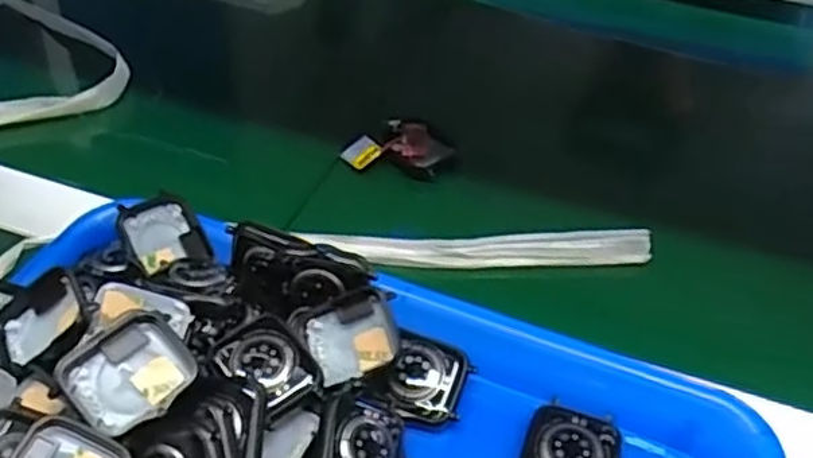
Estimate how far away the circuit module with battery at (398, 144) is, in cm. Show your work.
Edges: (351, 142), (451, 156)
Actual size ≈ 6.0 cm
Size in pixels = √((451 - 351)² + (156 - 142)²) = 101 px
Focal length ≈ 790 px
Distance from the camera = focal length × actual size / size in pixels = 790 × 6.0 / 101 = 46.9 cm
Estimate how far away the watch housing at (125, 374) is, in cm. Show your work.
Edges: (76, 409), (181, 339)
Actual size ≈ 4.7 cm
Size in pixels = √((181 - 76)² + (409 - 339)²) = 126 px
Distance from the camera = focal length × actual size / size in pixels = 790 × 4.7 / 126 = 29.5 cm
